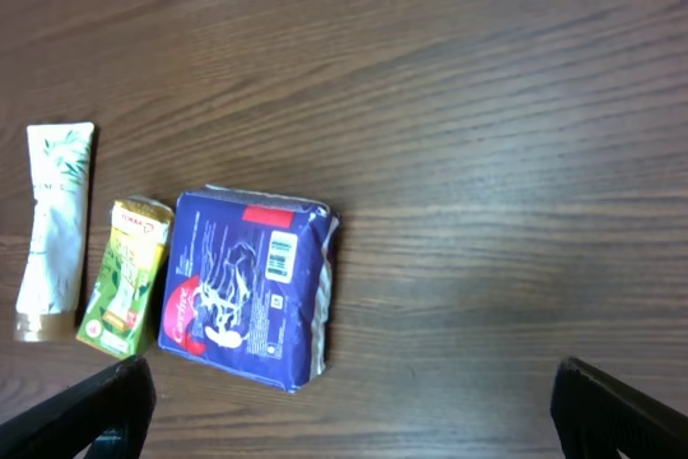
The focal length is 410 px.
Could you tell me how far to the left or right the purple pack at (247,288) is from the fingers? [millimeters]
left by 72 millimeters
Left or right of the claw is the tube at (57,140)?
left
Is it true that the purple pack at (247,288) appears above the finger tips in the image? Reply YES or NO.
YES
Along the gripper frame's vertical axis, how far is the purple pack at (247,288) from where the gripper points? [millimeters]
down by 86 millimeters
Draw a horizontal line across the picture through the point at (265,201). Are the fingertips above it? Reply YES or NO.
NO
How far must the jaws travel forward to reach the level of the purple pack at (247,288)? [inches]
6.7 inches
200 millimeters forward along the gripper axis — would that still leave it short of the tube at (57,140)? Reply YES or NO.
YES
